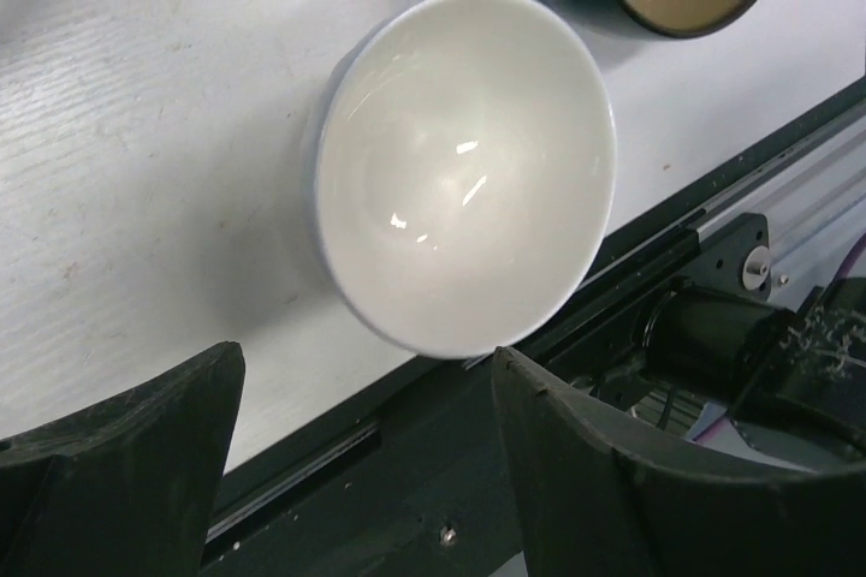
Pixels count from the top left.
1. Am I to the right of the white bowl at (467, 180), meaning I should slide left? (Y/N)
N.
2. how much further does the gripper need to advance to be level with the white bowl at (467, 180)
Approx. 10.8 centimetres.
